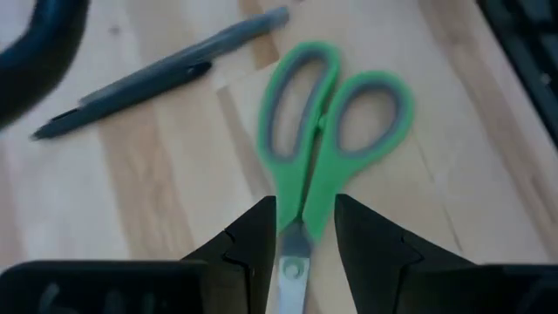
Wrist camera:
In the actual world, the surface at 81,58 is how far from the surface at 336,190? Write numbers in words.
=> twenty centimetres
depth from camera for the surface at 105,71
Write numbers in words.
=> nineteen centimetres
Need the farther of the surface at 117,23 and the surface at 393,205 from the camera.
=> the surface at 117,23
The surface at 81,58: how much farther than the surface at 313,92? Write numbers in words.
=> five centimetres
